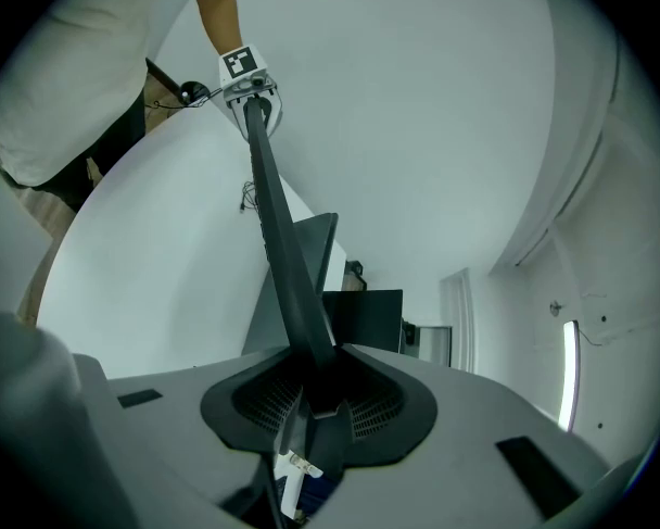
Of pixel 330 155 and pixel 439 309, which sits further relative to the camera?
pixel 439 309

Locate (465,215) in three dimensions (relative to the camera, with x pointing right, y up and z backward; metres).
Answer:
(1.442, 0.514, -1.426)

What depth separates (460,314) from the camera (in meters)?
2.40

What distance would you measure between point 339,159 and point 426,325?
3032 millimetres

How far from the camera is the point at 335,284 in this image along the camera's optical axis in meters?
1.08

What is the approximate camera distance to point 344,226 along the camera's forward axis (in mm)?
1952

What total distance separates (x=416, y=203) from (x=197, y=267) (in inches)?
68.27

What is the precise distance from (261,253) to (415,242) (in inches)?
77.97

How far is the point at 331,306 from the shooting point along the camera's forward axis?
556mm

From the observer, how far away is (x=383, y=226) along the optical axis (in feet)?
6.00

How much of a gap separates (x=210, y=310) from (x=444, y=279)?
354.6 centimetres

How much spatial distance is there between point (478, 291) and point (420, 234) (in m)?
1.74

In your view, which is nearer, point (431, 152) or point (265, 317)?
point (265, 317)

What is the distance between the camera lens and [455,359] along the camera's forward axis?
2155 millimetres

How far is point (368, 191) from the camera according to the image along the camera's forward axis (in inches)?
56.65

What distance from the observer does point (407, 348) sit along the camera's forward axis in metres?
2.02

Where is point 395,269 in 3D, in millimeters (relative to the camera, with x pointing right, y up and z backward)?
(1141, -97, -2747)

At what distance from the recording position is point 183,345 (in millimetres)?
335

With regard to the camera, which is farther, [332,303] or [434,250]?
[434,250]

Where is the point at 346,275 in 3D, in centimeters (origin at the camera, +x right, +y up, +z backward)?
(30.9, -20.0, -300.2)

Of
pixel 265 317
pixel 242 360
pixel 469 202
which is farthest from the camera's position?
pixel 469 202

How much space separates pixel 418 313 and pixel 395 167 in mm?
2701

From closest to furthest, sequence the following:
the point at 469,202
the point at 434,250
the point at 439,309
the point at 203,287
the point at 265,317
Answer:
the point at 203,287 → the point at 265,317 → the point at 469,202 → the point at 434,250 → the point at 439,309
